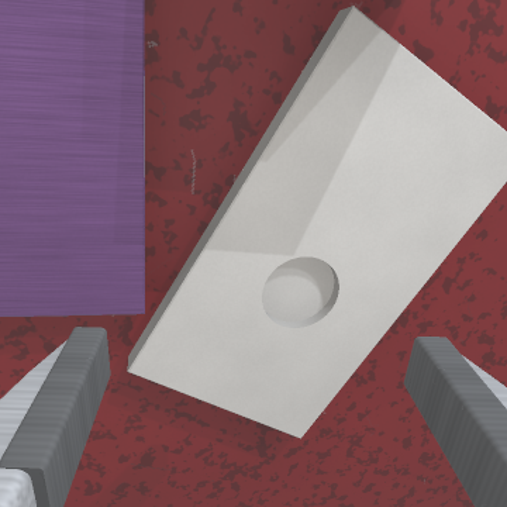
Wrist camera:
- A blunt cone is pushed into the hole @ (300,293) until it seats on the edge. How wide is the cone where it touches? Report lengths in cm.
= 2.5
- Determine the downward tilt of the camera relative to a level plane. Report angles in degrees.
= 64
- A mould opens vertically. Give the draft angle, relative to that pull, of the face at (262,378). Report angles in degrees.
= 90
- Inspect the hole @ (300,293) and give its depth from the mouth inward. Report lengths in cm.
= 0.4
